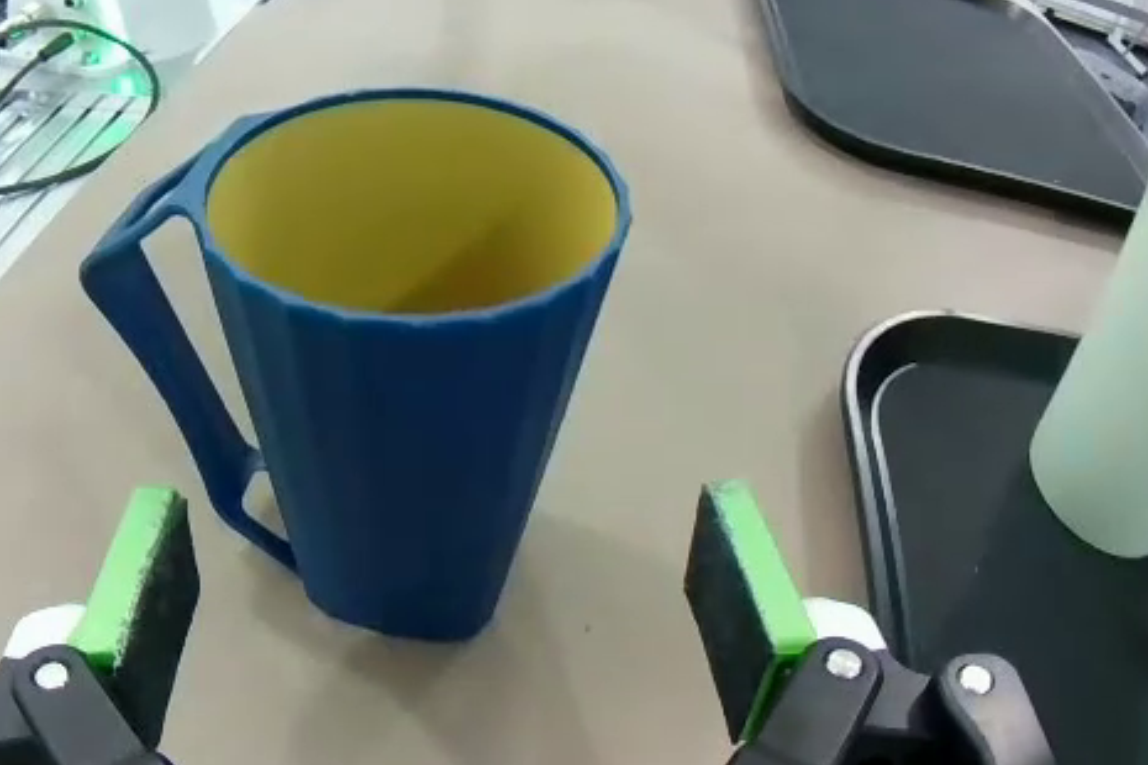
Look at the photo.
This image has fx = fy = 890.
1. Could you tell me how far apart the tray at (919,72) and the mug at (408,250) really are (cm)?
44.2 centimetres
